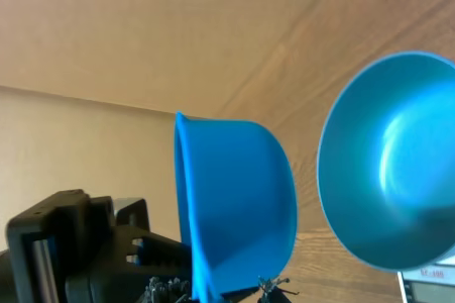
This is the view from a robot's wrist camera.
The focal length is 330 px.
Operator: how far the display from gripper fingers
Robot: 28.5 cm.
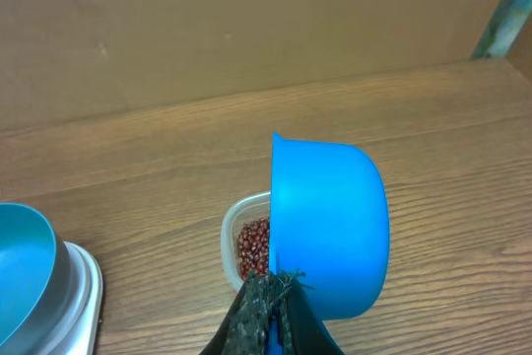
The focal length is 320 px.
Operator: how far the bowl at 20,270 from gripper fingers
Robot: 39.1 cm.
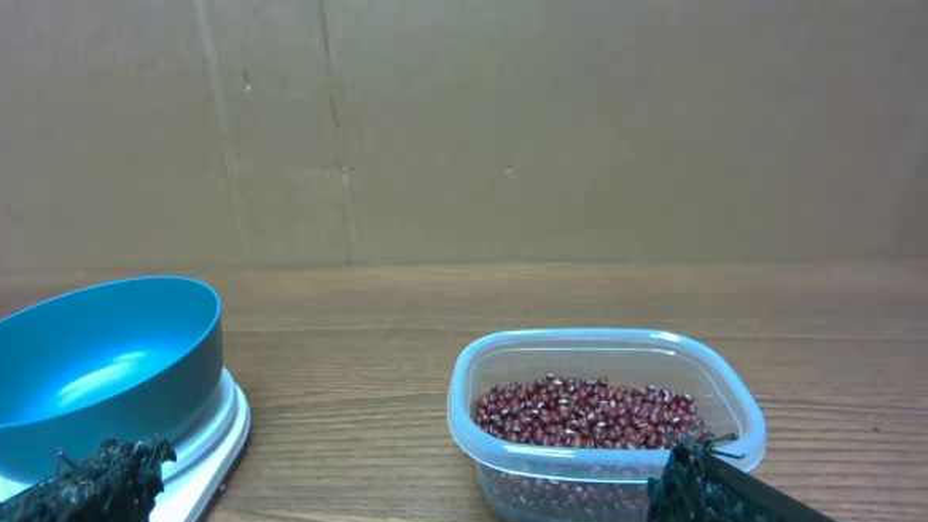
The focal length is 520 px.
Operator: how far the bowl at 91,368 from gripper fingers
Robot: 37.8 cm.
